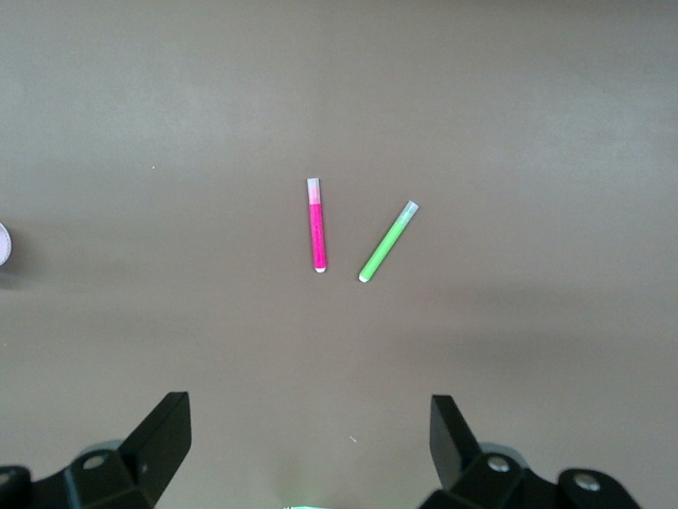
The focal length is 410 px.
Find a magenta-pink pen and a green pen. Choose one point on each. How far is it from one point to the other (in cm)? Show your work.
Magenta-pink pen: at (314, 182), depth ≈ 57.2 cm
Green pen: at (385, 246), depth ≈ 58.1 cm
Gap in the image plane ≈ 13.3 cm
Depth gap = 58.1 − 57.2 = 0.9 cm
Distance = √(gap in the image plane² + depth gap²) = √(13.3² + 0.9²) = 13.3 cm
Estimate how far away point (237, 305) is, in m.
0.61
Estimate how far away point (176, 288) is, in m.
0.61
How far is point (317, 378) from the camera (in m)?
0.63
